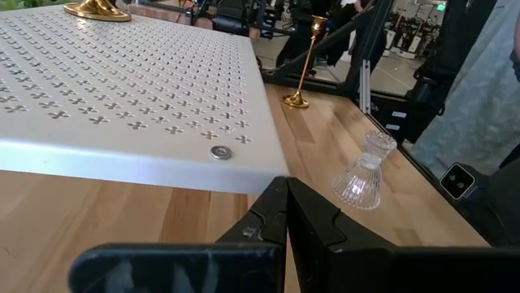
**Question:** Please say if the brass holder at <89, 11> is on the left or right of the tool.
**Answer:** left

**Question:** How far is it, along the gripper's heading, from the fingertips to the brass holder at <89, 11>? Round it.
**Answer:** 0.17 meters

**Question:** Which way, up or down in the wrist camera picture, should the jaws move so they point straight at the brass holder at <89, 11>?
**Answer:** up

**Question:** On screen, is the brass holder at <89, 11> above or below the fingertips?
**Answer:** above

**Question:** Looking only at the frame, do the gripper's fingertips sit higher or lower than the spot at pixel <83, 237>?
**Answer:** higher

